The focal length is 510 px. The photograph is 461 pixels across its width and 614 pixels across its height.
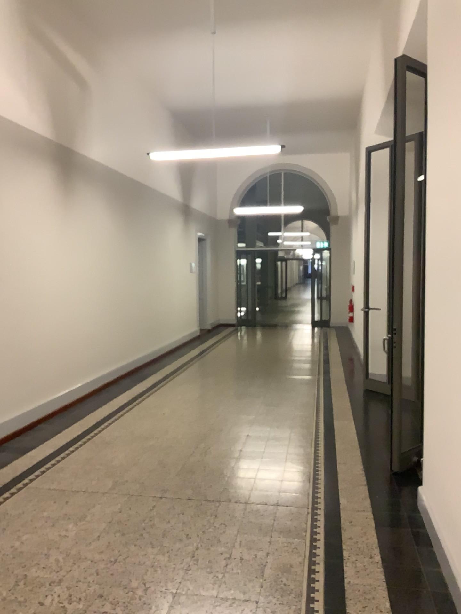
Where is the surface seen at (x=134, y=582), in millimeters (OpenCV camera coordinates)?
(-473, 1407, 2549)

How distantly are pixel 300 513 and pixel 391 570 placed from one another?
73 cm

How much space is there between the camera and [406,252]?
3.76m

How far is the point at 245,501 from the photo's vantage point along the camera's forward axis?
341 centimetres

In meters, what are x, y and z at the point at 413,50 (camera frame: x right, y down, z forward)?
(1.37, -1.87, 3.83)

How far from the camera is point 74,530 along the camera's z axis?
120 inches

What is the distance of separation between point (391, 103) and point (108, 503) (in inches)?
138

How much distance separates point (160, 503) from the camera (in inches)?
133

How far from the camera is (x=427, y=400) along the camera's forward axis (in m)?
3.07

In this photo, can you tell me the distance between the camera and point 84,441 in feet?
15.0

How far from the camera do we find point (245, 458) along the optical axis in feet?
13.8

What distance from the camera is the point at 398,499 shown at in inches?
135

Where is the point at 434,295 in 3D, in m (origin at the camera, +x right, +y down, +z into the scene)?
(1.22, -0.03, 3.04)

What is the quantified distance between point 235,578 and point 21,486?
1.85 metres

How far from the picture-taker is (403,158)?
3.75 metres

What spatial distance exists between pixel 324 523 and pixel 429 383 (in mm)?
1055
